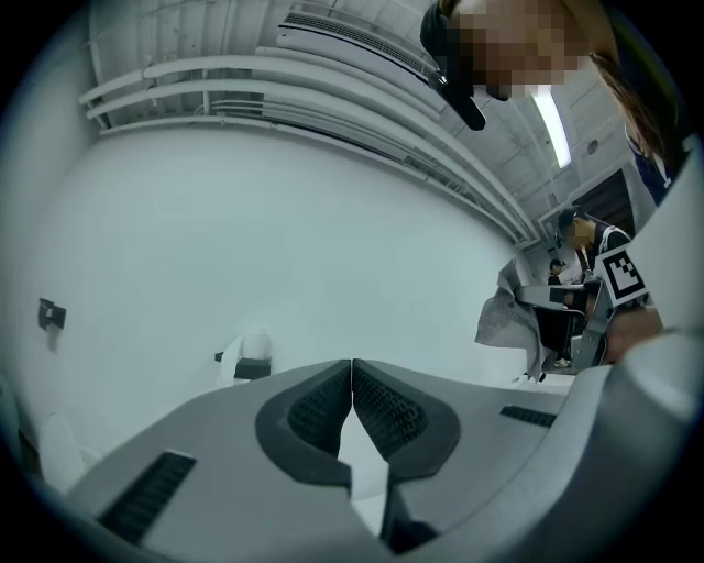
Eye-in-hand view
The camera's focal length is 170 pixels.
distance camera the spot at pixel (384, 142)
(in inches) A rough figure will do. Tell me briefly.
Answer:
Somewhere near 47 inches.
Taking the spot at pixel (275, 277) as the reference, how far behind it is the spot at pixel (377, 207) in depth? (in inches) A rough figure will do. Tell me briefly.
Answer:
Approximately 17 inches.
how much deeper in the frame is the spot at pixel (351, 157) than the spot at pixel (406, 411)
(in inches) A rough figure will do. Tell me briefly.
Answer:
Around 46 inches, I think.
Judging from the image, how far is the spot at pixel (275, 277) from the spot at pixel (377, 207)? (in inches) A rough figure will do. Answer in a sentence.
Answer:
I'd say 33 inches.
